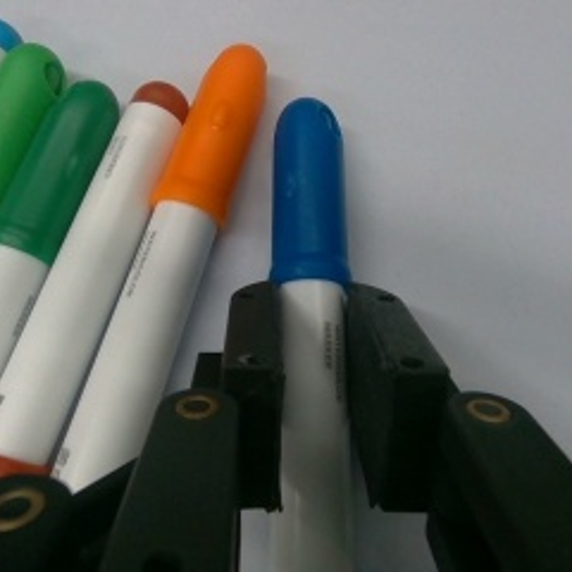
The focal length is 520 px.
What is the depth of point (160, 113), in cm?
12.3
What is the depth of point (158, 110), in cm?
12.3
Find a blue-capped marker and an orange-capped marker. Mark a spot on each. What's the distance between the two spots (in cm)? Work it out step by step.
Blue-capped marker: pixel (308, 196), depth: about 9.6 cm
Orange-capped marker: pixel (213, 132), depth: about 12.0 cm
Gap across the image: about 2.7 cm
Depth gap = 12.0 - 9.6 = 2.4 cm
Total distance = sqrt(gap across the image^2 + depth gap^2) = sqrt(2.7^2 + 2.4^2) = 3.6 cm
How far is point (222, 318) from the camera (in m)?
0.115
